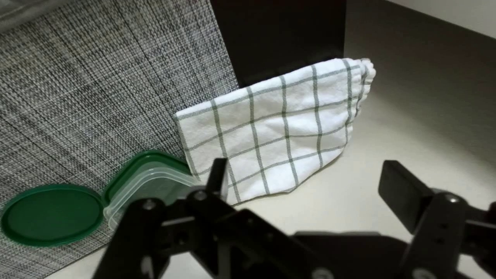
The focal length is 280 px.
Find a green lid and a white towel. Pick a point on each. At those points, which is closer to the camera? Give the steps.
Green lid: at (52, 215), depth ≈ 28.7 cm
White towel: at (276, 126), depth ≈ 33.2 cm
Depths: 28.7 < 33.2
Closer to the camera: green lid
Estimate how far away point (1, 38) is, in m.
0.19
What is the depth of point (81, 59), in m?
0.22
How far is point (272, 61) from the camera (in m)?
0.29
